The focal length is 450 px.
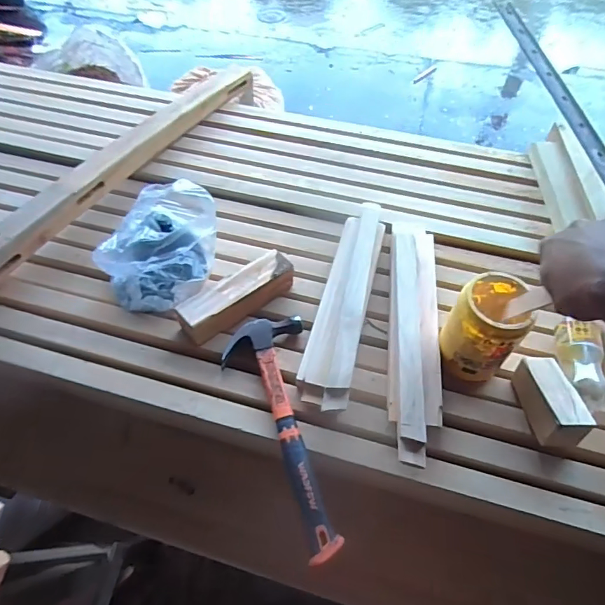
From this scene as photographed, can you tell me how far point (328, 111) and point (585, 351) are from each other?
2.251 metres

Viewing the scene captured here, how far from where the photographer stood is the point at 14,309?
70.0 centimetres

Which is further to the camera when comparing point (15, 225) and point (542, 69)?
point (542, 69)

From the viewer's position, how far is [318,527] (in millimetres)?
512

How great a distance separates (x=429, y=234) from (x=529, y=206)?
0.219 m

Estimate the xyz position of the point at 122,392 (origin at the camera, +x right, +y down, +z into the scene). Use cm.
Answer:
(-25.4, 12.7, 63.1)

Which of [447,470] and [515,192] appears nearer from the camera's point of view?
[447,470]

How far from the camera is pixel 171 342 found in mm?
664

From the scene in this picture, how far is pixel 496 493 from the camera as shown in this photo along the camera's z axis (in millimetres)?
560

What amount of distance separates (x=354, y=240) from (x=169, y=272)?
0.978ft

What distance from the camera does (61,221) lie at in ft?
2.471

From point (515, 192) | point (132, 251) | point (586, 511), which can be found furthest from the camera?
point (515, 192)

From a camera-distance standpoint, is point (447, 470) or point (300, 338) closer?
point (447, 470)

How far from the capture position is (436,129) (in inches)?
98.01

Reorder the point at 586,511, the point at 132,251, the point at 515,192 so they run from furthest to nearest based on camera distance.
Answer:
the point at 515,192
the point at 132,251
the point at 586,511

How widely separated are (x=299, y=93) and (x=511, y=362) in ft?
7.975

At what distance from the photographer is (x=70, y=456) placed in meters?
0.686

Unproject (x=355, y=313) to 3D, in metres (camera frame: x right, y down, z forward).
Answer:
(0.076, 0.016, 0.644)

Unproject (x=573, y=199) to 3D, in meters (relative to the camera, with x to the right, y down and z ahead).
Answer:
(0.472, -0.180, 0.782)

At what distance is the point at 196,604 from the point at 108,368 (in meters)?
0.929

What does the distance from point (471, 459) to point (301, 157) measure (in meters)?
0.643

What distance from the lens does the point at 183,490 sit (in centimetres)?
65.7

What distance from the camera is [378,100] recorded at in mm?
2616
